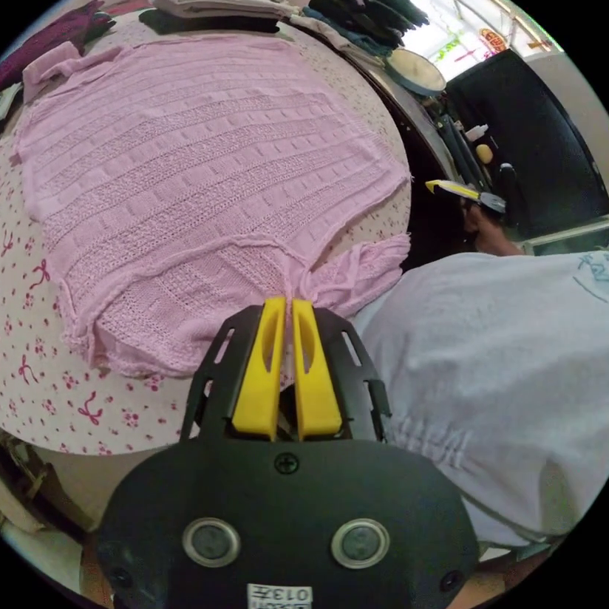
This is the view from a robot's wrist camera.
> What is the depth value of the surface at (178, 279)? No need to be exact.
It's about 16 centimeters away.
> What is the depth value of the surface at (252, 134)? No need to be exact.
It's about 20 centimeters away.
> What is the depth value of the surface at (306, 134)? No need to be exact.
It's about 25 centimeters away.
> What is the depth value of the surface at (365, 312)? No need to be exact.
It's about 25 centimeters away.
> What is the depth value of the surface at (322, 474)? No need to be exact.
It's about 4 centimeters away.
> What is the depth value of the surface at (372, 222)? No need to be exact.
It's about 30 centimeters away.
